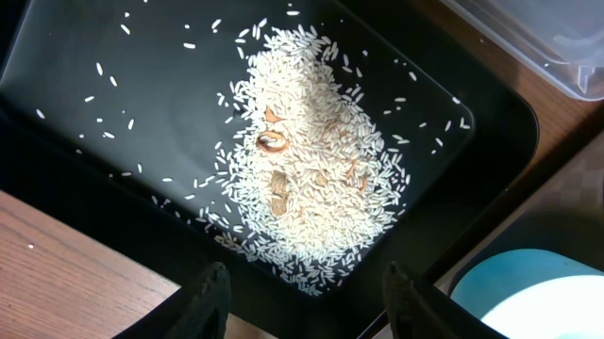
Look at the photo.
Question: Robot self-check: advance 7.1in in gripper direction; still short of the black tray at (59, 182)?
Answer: No

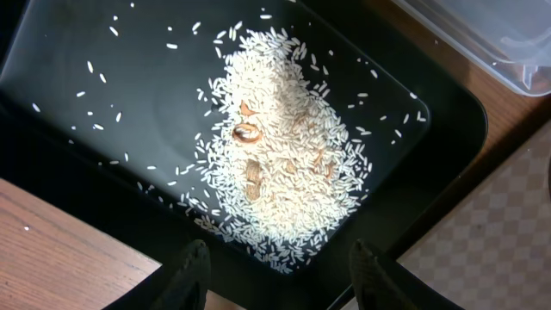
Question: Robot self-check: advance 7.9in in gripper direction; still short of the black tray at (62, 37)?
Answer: No

